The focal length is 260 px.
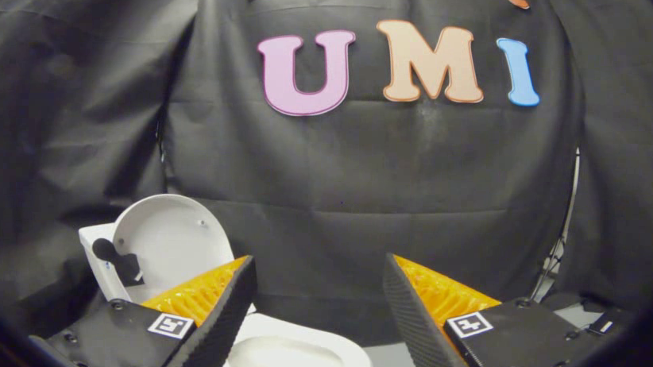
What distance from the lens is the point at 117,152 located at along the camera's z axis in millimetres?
581

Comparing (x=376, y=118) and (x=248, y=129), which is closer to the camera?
(x=376, y=118)

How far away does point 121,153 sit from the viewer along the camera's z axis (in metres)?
0.598

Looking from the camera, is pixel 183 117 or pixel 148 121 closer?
pixel 148 121

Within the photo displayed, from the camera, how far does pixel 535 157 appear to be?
0.650 metres

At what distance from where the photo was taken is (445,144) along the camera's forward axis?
26.79 inches

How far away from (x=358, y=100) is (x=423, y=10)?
1.435 ft

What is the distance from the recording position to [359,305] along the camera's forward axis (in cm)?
77.7

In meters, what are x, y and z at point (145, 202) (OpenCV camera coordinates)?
(-0.343, 0.051, 0.409)

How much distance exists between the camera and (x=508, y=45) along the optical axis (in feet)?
1.989

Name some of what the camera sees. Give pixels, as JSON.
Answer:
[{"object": "white tank", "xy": [98, 261]}]

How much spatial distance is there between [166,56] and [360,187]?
31.93 inches

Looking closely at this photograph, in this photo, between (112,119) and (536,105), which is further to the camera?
(536,105)

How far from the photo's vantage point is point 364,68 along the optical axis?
0.672 meters

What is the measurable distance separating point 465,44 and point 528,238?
2.566 ft

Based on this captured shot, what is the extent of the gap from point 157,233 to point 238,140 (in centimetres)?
43.2

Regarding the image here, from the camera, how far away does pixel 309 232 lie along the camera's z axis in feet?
2.513

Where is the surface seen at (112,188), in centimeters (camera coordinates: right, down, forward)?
(-62.2, 3.7, 57.0)
